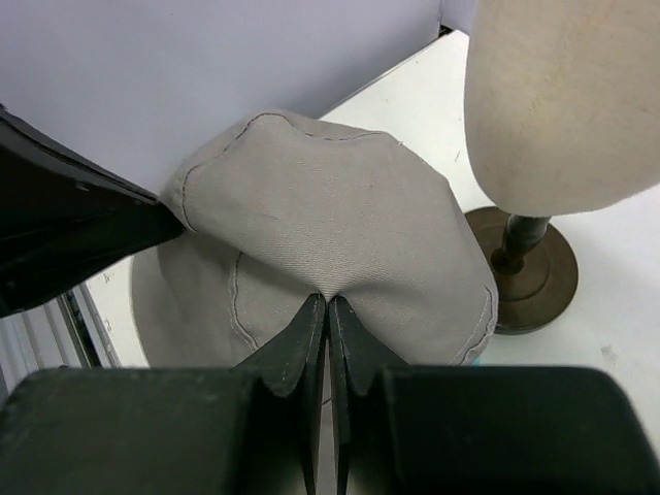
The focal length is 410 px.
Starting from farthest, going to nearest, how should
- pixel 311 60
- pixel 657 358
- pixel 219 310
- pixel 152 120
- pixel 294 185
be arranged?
1. pixel 311 60
2. pixel 152 120
3. pixel 657 358
4. pixel 219 310
5. pixel 294 185

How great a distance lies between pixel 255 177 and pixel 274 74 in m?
0.48

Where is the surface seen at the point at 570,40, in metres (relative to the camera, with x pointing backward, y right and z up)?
(-0.147, 0.089, 0.075)

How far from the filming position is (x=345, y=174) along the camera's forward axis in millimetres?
161

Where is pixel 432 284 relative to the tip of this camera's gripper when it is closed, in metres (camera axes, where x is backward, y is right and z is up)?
(-0.005, 0.043, 0.004)

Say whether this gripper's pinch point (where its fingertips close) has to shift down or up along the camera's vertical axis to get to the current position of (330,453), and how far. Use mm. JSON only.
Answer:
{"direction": "down", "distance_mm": 59}

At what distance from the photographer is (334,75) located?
0.65m

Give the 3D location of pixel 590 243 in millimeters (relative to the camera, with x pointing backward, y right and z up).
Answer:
(-470, 307, 3)

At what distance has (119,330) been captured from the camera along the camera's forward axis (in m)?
0.51

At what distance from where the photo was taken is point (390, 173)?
0.17 m

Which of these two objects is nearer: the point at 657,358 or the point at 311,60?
the point at 657,358

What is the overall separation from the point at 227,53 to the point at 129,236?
0.41 meters

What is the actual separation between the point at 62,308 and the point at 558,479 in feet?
2.09

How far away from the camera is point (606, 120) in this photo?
16.0cm

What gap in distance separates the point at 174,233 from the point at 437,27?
0.70 m

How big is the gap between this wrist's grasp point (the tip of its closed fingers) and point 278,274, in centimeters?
2.0

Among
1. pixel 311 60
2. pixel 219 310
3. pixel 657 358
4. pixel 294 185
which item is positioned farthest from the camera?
pixel 311 60

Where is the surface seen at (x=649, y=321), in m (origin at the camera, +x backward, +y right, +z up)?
(-0.422, 0.338, -0.079)

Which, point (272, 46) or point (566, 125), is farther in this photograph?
point (272, 46)

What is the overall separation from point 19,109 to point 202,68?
20.5 centimetres

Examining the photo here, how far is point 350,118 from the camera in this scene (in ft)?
2.03

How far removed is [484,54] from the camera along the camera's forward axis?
0.18m

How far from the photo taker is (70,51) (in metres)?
0.41

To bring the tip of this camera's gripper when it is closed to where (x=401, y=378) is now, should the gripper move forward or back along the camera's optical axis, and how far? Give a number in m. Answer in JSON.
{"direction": "back", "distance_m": 0.116}

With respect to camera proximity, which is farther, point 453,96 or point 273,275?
point 453,96

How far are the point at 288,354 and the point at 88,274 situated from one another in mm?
129

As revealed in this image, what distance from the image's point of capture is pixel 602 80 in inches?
5.91
